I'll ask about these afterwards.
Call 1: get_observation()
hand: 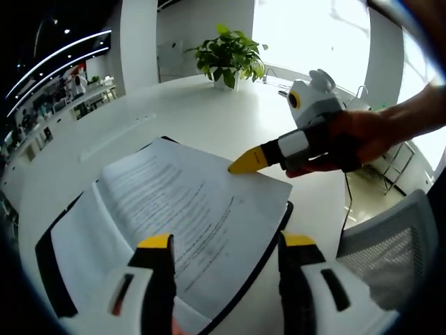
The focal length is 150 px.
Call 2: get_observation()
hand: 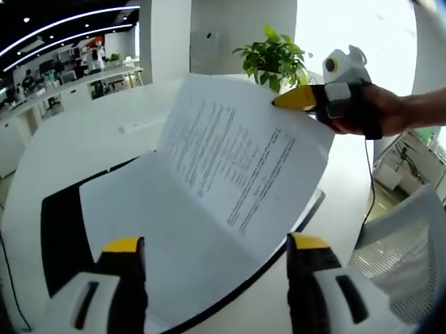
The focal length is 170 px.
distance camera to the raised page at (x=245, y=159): 210 millimeters.
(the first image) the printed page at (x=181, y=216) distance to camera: 178 millimeters.
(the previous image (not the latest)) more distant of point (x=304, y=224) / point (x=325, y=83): Point (x=304, y=224).
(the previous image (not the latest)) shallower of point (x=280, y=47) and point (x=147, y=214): Point (x=147, y=214).
